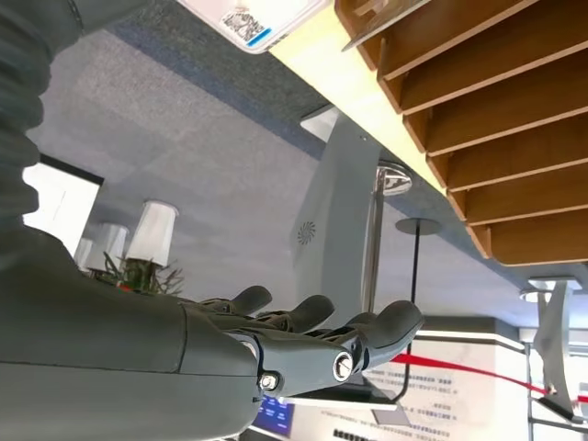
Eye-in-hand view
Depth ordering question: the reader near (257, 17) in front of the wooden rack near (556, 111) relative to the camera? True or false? False
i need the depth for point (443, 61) 18.5 centimetres
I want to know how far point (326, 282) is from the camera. 123.4 centimetres
